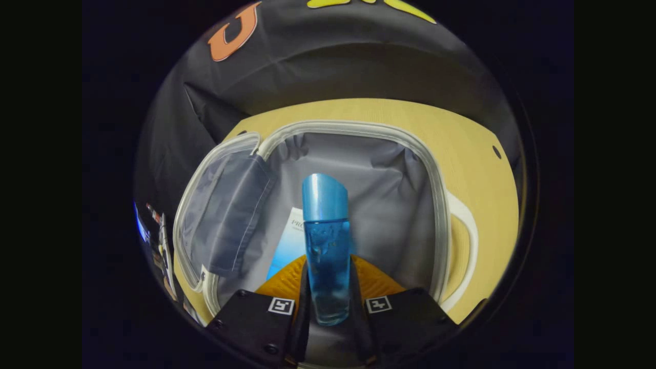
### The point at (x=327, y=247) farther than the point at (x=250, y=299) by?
1.7 inches

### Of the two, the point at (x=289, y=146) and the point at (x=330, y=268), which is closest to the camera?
the point at (x=330, y=268)

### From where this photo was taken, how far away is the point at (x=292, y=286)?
3.8 inches

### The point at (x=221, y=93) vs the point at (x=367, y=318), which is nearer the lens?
the point at (x=367, y=318)

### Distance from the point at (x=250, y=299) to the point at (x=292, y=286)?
1.3 inches

